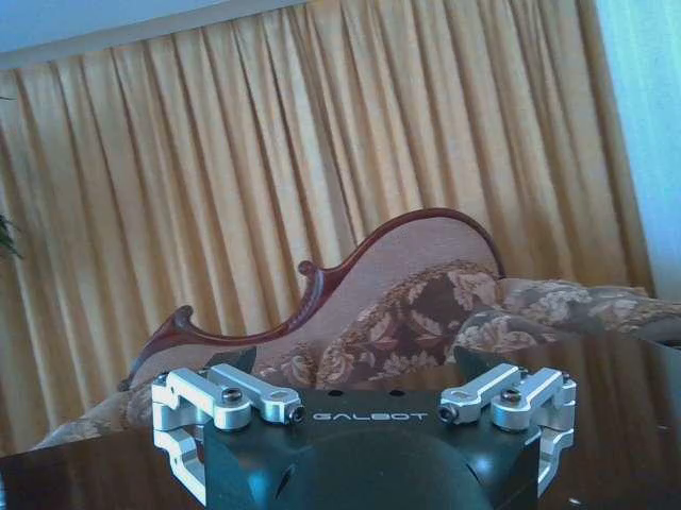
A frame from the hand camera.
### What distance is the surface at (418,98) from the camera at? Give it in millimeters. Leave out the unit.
2290

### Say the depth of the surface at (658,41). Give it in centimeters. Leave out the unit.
158.6

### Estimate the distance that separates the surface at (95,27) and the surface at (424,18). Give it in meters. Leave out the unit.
1.677

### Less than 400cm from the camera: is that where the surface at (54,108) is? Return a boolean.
True

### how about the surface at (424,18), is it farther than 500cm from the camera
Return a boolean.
False

